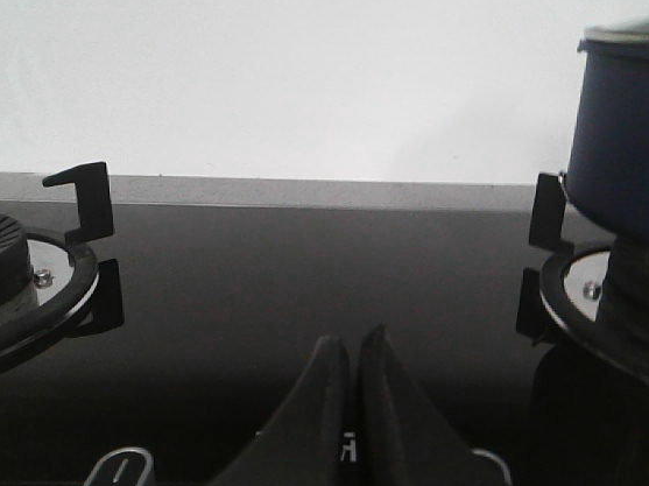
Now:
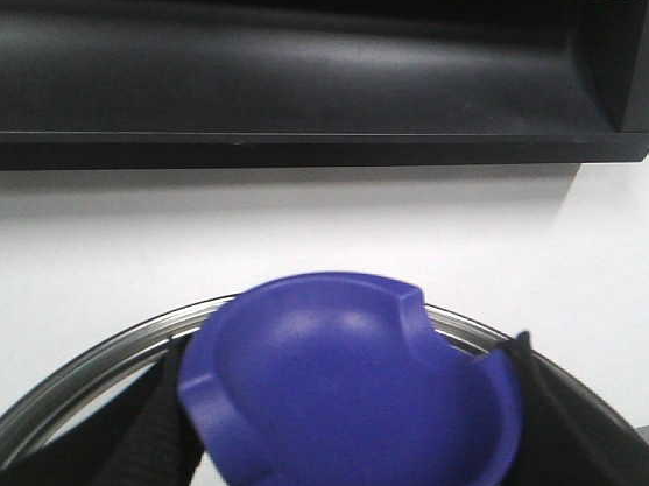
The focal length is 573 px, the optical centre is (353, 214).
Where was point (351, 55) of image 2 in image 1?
out of view
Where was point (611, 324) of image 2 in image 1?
out of view
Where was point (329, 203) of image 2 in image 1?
out of view
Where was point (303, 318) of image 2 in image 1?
out of view
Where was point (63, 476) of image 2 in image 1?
on the gripper
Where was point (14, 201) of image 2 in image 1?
out of view
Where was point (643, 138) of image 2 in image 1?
out of view
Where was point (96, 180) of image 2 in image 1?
out of view
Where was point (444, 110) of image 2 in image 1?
out of view
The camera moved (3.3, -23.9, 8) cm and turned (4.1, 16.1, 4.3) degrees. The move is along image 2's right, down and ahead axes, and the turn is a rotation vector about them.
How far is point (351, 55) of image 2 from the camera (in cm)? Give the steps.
Same point in image 1: out of view, so can't triangulate
Depth by eye ≈ 39.8 cm
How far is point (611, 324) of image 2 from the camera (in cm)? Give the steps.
Same point in image 1: out of view, so can't triangulate
Depth by eye ≈ 57.4 cm
